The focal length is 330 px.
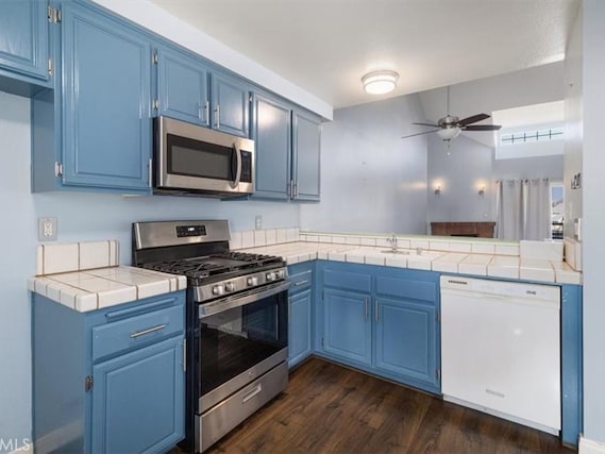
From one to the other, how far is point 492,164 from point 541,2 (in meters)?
8.69

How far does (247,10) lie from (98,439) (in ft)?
7.27

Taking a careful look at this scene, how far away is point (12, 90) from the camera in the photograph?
148 centimetres

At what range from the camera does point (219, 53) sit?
2.21m

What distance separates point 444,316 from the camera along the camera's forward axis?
2.08m

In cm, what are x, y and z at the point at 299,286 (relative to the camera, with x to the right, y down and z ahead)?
(-3, 45, 248)

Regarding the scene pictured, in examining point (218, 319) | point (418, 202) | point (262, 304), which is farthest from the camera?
point (418, 202)

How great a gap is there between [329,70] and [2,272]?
7.95 ft

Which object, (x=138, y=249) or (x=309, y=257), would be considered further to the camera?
(x=309, y=257)

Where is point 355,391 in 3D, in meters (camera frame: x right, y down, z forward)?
(0.36, 1.12, 2.26)

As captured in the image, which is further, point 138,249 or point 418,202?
point 418,202

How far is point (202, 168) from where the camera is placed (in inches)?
79.0

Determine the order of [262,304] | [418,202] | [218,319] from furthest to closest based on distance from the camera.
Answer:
[418,202] → [262,304] → [218,319]

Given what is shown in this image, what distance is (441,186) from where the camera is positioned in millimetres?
9659

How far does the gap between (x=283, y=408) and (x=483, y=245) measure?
182 centimetres

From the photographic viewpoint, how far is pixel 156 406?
153 centimetres

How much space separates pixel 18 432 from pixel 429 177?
9949mm

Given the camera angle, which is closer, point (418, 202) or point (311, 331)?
point (311, 331)

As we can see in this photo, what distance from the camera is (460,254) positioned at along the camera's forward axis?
8.08 feet

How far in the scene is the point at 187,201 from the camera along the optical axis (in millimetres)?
2332

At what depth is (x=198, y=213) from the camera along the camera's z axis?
2.41m

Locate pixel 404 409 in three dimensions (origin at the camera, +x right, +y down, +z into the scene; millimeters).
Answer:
(631, 1135, 2070)

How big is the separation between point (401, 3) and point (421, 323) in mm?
1894
